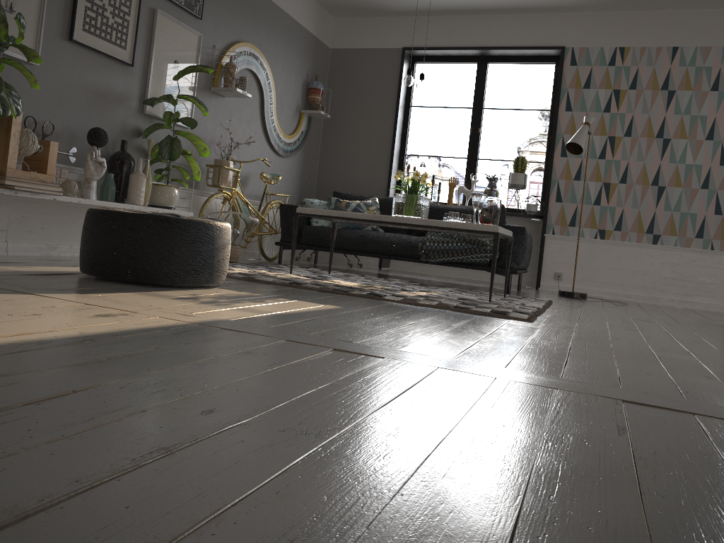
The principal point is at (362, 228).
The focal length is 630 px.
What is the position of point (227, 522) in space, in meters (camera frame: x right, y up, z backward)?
(-0.15, -0.33, -0.70)

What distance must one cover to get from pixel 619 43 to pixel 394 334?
551 centimetres

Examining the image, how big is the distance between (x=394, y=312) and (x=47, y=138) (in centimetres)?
255

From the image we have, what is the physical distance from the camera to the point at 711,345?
3.08 meters

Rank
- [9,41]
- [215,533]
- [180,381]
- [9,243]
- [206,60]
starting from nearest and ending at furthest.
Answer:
[215,533]
[180,381]
[9,41]
[9,243]
[206,60]

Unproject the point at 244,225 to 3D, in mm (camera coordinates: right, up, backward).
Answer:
(-968, 29, -5144)

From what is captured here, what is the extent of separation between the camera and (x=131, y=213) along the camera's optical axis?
2.90 m

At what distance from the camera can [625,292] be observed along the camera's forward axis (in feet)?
21.0

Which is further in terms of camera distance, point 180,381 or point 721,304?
point 721,304

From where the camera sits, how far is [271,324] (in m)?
2.19

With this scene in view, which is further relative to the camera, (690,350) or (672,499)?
(690,350)

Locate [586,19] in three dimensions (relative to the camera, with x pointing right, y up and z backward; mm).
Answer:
(2397, 2235, -6680)

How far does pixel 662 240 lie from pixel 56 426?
6403mm

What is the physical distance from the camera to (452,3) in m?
6.85

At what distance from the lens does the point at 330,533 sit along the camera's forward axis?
2.30 feet

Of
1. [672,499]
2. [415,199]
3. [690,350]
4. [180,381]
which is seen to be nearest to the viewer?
[672,499]

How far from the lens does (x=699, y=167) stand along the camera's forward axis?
20.4 ft

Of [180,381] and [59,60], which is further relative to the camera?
[59,60]

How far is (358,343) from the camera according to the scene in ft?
6.48

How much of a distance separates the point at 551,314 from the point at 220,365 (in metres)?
2.82

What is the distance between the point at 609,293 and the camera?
644 cm

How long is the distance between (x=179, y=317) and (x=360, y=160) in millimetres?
5541

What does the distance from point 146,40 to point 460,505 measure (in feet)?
15.1
